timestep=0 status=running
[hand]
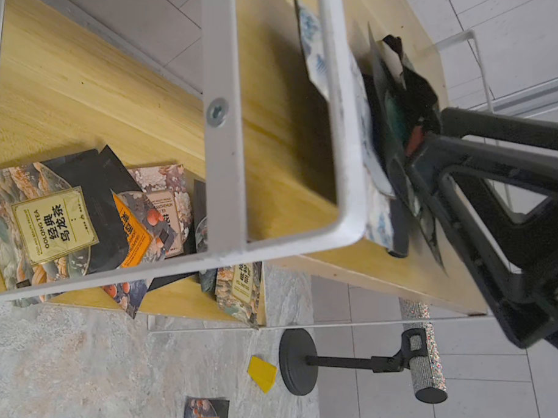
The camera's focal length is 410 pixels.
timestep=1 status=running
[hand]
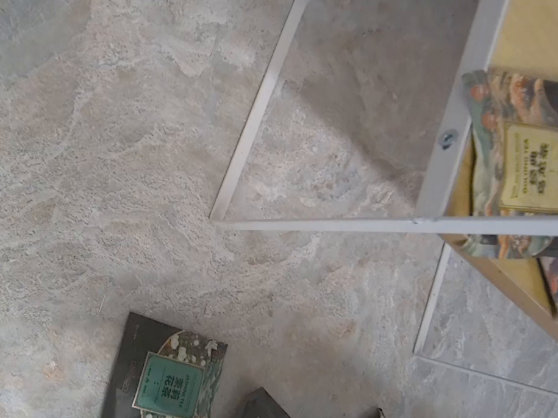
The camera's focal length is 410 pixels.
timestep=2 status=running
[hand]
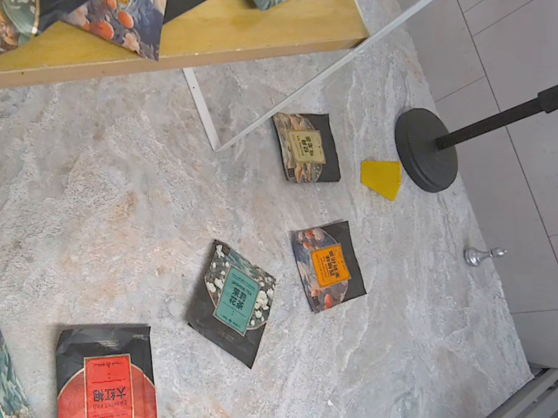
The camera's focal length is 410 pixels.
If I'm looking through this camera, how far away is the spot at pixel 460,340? 23.7in from the camera.
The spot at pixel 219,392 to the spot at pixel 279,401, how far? Roughly 2.6in in a straight line.
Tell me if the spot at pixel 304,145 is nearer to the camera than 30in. Yes.
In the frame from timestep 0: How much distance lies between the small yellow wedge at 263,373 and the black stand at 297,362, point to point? Estimated: 3.7in.
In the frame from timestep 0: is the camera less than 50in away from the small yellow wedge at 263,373 Yes.
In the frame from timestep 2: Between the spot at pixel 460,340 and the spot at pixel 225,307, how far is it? My estimate is 14.3in.
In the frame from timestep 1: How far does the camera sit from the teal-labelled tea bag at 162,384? It's roughly 10.7in from the lens.
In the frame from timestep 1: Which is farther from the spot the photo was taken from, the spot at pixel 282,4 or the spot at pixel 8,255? The spot at pixel 282,4 is further.
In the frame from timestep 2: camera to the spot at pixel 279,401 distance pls About 14.9in.
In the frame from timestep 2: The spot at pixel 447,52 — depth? I'd say 30.2in.
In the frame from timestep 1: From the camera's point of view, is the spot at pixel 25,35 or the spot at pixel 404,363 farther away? The spot at pixel 404,363, by depth.
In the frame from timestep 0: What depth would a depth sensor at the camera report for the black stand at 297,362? That's 28.9in.
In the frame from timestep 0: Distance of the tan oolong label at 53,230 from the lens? That's 8.6in.
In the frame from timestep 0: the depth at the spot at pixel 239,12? Close to 4.7in.
